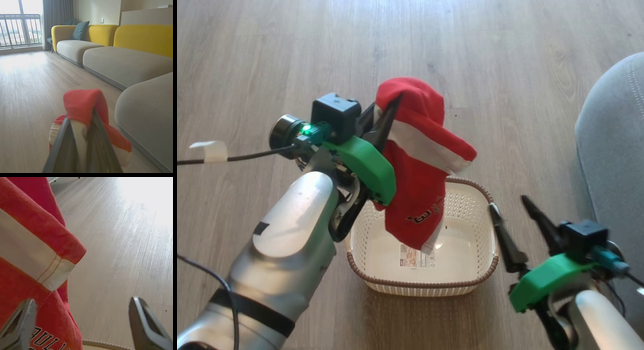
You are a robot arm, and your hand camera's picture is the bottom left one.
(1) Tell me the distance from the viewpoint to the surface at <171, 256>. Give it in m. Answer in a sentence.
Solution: The surface at <171, 256> sits 1.01 m from the camera.
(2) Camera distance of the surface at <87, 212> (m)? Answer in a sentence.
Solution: The depth of the surface at <87, 212> is 1.66 m.
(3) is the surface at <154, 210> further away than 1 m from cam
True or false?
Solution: True
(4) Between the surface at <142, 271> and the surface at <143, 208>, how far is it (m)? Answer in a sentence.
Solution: The distance from the surface at <143, 208> to the surface at <142, 271> is 0.69 m.
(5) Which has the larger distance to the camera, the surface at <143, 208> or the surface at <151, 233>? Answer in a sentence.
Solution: As for the surface at <143, 208> and the surface at <151, 233>, the farther away is the surface at <143, 208>.
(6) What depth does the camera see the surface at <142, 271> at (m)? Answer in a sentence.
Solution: The z-distance from the camera to the surface at <142, 271> is 0.96 m.
